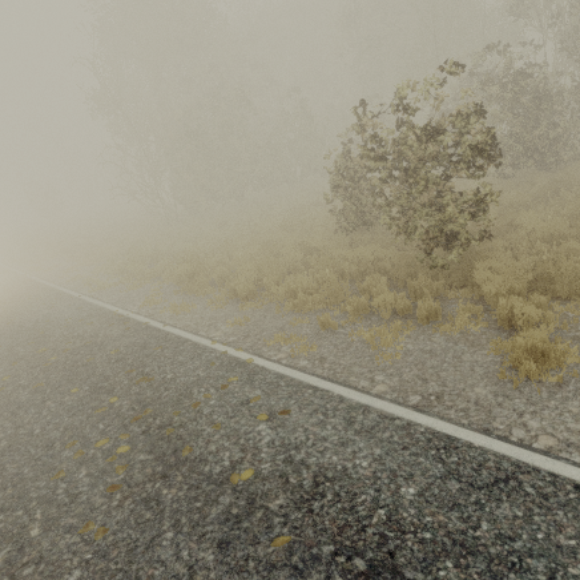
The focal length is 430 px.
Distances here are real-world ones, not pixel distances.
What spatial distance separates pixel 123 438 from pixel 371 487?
3.18 metres

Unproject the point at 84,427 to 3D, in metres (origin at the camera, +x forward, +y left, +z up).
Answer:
(5.86, 2.65, -1.79)

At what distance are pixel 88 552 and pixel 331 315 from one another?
5.15 m

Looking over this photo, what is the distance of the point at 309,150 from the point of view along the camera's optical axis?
89.8 ft

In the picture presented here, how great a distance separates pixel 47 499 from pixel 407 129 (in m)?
7.00

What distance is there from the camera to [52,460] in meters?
5.31

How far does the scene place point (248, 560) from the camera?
3.34 meters

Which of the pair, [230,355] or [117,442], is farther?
[230,355]

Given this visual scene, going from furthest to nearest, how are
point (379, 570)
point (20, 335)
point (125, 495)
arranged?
1. point (20, 335)
2. point (125, 495)
3. point (379, 570)

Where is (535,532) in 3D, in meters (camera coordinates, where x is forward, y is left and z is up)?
(2.95, -1.78, -1.76)

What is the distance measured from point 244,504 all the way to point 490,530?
6.79 feet

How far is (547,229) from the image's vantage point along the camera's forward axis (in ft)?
28.1

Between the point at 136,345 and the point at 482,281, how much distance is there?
6.41 metres

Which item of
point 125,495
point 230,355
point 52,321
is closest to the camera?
point 125,495

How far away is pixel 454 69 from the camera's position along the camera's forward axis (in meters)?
6.31

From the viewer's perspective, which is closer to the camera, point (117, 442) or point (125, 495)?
point (125, 495)

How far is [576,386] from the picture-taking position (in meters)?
4.50

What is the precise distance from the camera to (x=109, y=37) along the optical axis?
27.4 metres

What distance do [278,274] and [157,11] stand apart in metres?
24.5

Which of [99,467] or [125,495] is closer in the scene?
[125,495]

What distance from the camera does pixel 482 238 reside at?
7.37 metres

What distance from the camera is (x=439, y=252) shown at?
9758 millimetres
